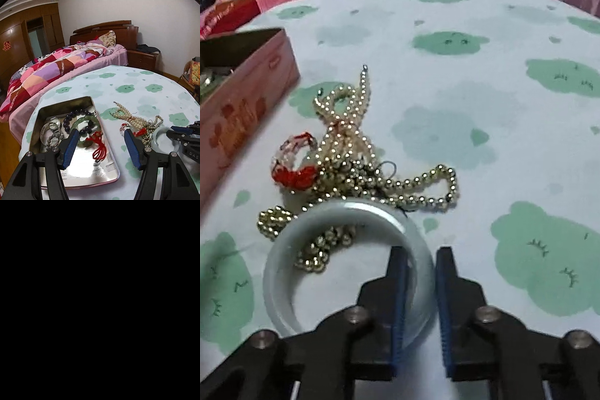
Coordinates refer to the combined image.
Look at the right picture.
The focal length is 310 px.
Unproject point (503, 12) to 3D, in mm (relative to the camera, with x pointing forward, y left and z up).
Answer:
(259, -107, 196)

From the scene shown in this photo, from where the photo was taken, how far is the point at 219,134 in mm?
170

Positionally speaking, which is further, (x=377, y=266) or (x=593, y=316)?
(x=377, y=266)

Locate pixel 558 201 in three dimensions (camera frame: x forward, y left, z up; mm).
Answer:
(135, -78, -2)

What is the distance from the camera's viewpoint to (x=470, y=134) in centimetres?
17.1

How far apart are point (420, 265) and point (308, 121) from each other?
13.6cm

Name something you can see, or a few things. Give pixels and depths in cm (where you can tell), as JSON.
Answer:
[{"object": "pale translucent white bangle", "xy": [347, 218]}, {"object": "desk", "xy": [525, 148], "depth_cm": 15.8}]

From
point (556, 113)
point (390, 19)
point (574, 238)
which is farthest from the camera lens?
point (390, 19)

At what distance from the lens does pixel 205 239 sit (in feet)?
0.495

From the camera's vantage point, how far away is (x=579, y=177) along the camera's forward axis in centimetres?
14.0

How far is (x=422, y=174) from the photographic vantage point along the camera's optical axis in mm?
154

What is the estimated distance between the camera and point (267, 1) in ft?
2.286

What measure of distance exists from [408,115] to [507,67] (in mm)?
91

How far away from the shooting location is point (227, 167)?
0.182 metres

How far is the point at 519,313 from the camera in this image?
4.24 inches

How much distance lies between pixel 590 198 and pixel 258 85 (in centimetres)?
22.8

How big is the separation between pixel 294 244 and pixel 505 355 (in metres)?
0.102
